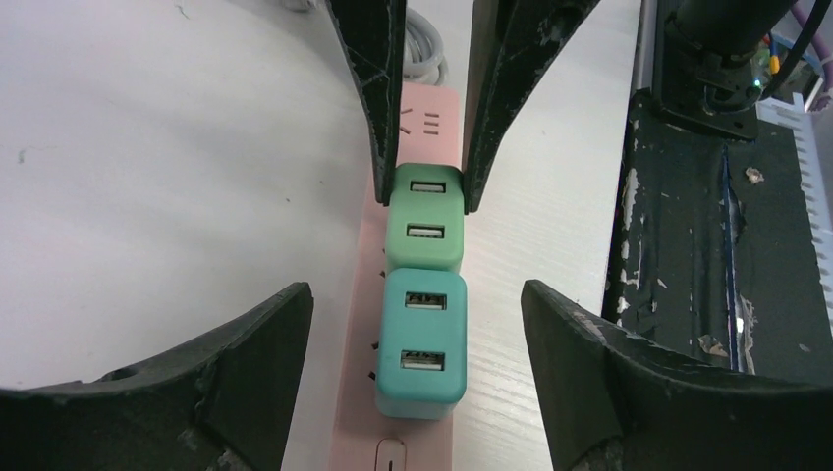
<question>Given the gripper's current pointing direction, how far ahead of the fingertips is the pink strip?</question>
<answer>110 mm</answer>
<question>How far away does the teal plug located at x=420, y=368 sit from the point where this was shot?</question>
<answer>119 mm</answer>
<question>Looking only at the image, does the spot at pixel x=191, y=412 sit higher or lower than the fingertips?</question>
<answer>lower</answer>
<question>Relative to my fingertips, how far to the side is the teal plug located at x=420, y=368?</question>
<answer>right by 1 mm</answer>
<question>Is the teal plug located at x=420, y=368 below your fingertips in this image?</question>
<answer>yes</answer>
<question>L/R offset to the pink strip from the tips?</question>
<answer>right by 6 mm</answer>
